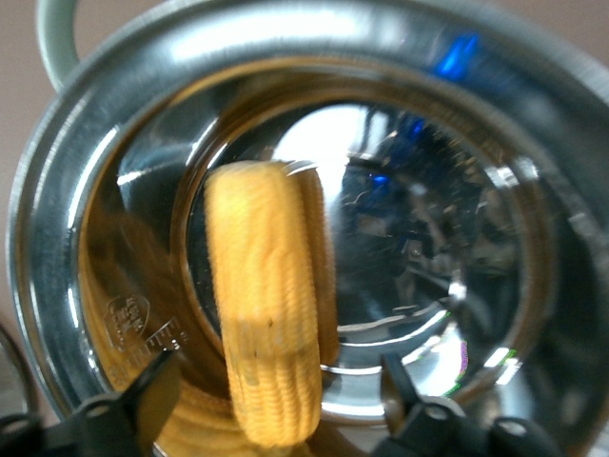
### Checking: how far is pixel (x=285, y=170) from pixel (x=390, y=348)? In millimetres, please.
Approximately 153 millimetres.

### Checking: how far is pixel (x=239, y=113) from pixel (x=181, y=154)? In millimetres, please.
Approximately 37 millimetres.

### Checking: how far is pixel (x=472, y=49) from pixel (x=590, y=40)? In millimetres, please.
Approximately 100 millimetres.

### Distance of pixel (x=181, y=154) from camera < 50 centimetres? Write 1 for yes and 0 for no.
1

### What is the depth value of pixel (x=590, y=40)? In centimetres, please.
18 centimetres or so.

